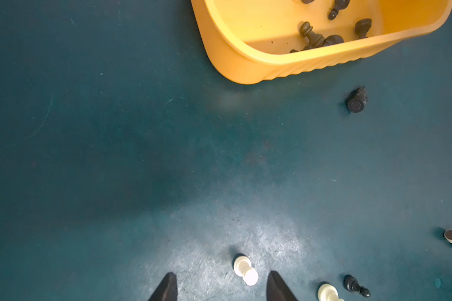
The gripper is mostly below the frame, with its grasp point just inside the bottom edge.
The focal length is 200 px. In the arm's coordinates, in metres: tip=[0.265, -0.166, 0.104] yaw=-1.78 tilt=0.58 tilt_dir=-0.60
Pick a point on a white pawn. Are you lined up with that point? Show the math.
White pawn: pixel (244, 269)
Going straight down, the gripper lands at: (197, 239)
Gap right in the picture ≈ 0.043 m
Gap up in the picture ≈ -0.027 m
Picture right, in the arm's axes = (cos(yaw), sin(yaw)) = (cos(-1.78), sin(-1.78)) = (-0.208, -0.978)
Picture up, in the arm's axes = (-sin(yaw), cos(yaw)) = (0.978, -0.208)
Move = gap right · picture right + gap up · picture up = 0.043 · (-0.208, -0.978) + (-0.027) · (0.978, -0.208) = (-0.035, -0.036) m
New position = tip + move = (0.265, -0.166) + (-0.035, -0.036) = (0.230, -0.202) m
Length of the move = √((-0.035)² + (-0.036)²) = 0.050 m
Lined up (within 0.02 m)? 0.050 ≥ 0.02, so no
